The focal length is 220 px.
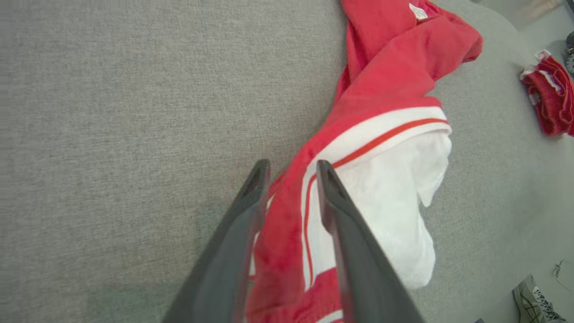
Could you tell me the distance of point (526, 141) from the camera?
32.0 cm

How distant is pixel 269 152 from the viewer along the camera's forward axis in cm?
16.6

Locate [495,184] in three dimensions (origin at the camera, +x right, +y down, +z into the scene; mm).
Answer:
(261, 37, 264)

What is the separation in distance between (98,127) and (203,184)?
0.07 meters

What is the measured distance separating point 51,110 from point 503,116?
49.3cm

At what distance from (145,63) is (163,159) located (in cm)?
7.1

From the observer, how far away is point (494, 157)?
0.27 m

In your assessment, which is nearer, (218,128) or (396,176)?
(396,176)

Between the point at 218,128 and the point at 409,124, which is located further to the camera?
the point at 218,128

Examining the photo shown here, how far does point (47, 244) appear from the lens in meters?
0.11

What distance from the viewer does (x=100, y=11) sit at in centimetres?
15.0

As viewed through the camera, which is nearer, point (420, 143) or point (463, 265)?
point (420, 143)

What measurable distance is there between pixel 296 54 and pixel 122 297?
0.708 ft

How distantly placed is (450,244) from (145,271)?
0.880 ft

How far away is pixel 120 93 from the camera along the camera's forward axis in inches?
5.56

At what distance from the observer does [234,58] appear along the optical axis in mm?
175

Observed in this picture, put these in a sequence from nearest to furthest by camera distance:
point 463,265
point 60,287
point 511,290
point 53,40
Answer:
point 60,287
point 53,40
point 463,265
point 511,290

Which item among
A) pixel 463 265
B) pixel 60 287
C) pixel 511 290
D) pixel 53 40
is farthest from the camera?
pixel 511 290

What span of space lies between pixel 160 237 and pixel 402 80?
20.3 centimetres

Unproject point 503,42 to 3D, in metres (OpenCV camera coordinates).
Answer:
(0.413, -0.214, 0.394)

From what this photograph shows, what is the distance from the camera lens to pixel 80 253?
0.12 metres

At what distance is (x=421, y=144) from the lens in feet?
0.44

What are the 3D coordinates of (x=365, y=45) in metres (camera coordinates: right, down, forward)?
(0.077, -0.107, 0.213)
